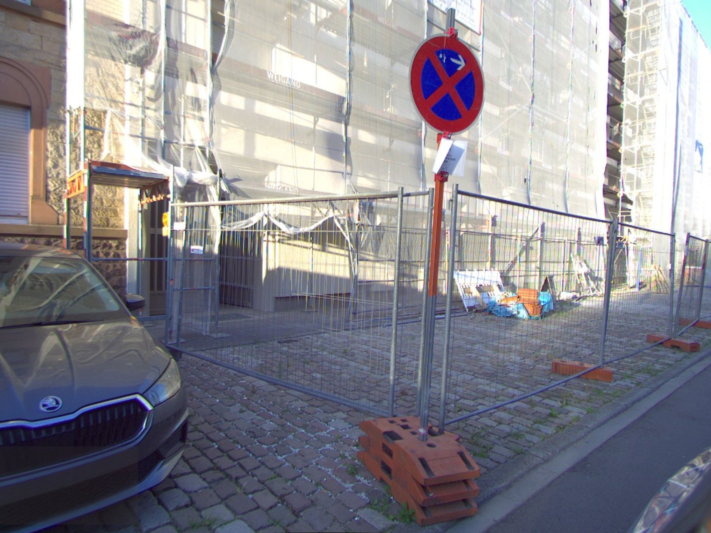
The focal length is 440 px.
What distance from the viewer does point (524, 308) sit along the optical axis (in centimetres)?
1069

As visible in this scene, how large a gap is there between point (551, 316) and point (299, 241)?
20.5 feet

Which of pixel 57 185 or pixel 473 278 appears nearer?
pixel 57 185

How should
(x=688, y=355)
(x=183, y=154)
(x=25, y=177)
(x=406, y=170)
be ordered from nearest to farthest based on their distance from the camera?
(x=25, y=177) → (x=688, y=355) → (x=183, y=154) → (x=406, y=170)

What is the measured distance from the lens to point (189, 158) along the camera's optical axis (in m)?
8.49

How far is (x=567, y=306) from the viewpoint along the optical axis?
12.8m

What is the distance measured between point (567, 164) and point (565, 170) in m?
4.13

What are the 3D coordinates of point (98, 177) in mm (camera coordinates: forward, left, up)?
(6360, 3842, 1279)

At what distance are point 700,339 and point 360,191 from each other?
8.43m

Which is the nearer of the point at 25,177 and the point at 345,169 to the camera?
the point at 25,177

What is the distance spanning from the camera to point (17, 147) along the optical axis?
669 centimetres

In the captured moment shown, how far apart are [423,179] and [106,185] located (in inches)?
277

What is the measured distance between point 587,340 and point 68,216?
9031mm

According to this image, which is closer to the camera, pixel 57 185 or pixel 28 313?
pixel 28 313

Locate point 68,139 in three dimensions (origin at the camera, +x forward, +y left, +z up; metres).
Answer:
(6.62, 4.49, 1.91)

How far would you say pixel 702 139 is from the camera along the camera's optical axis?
31.9m

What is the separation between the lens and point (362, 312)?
30.4 feet

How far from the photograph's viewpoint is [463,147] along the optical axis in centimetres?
288

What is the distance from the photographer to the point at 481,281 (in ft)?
38.9

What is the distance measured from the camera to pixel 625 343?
26.5ft

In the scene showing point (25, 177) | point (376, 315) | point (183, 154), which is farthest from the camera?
point (376, 315)

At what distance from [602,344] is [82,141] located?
9.45m

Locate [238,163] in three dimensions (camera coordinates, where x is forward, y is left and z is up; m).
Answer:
(9.21, 2.49, 2.11)
